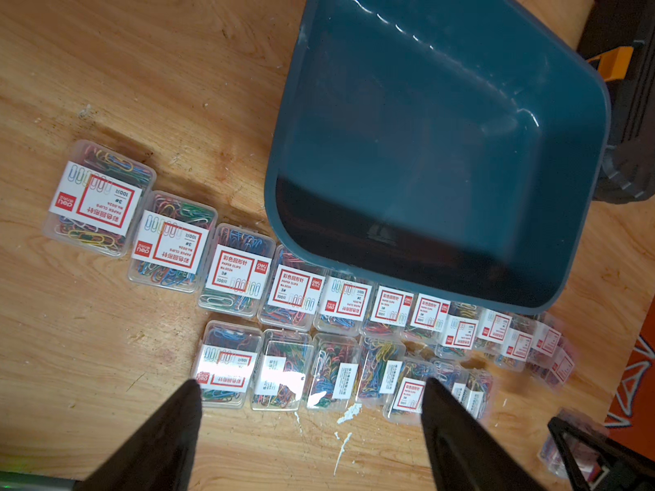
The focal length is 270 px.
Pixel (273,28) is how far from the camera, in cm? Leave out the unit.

23.7

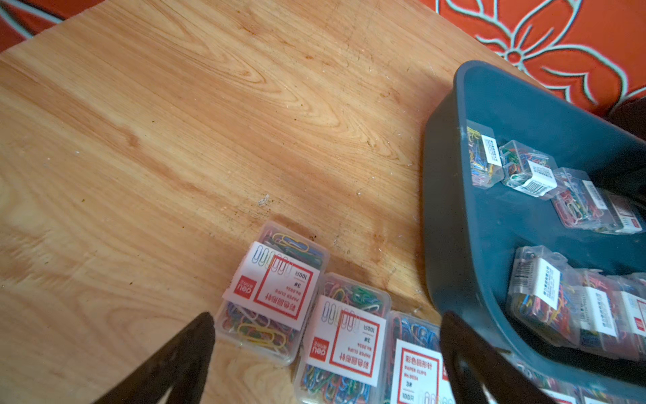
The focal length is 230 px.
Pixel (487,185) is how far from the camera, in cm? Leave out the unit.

25.3

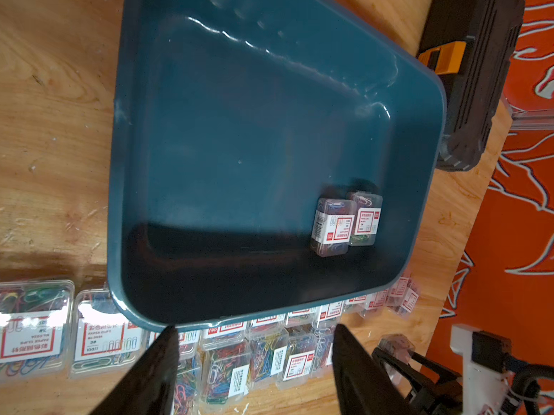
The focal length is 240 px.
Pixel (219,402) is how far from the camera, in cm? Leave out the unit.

27.9

